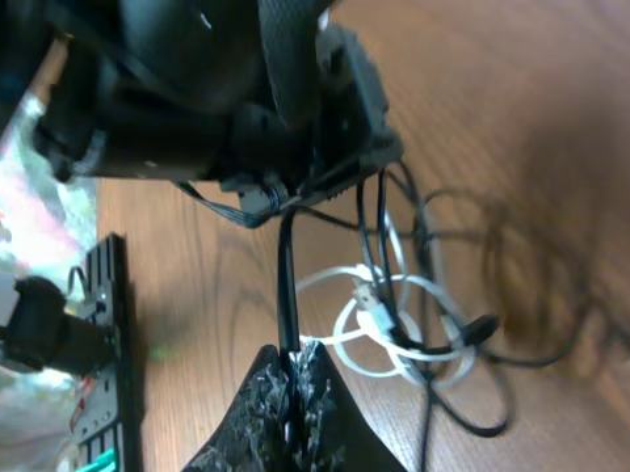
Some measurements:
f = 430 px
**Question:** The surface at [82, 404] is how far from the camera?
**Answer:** around 0.462 metres

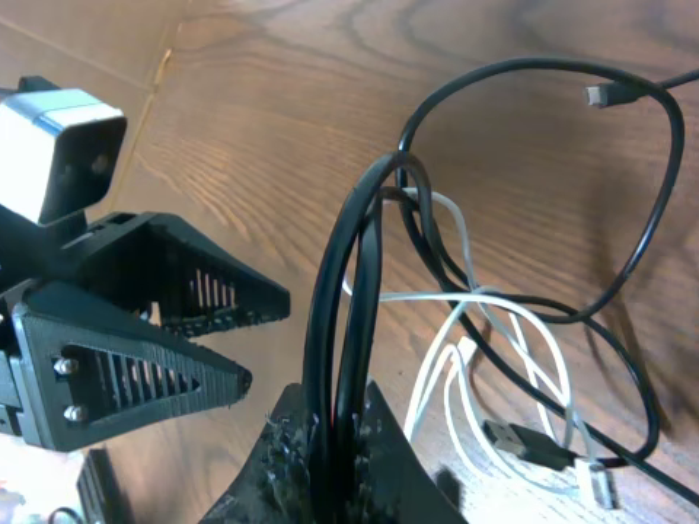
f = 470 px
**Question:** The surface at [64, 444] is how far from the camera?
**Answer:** around 0.164 metres

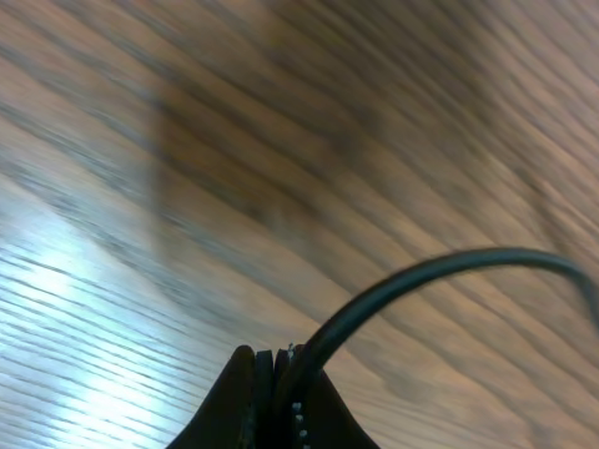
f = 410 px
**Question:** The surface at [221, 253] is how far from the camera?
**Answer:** around 0.128 metres

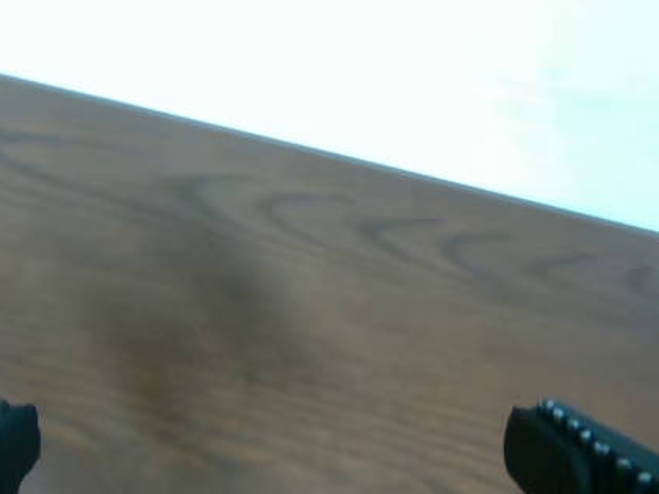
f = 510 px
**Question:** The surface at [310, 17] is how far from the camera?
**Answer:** around 0.463 metres

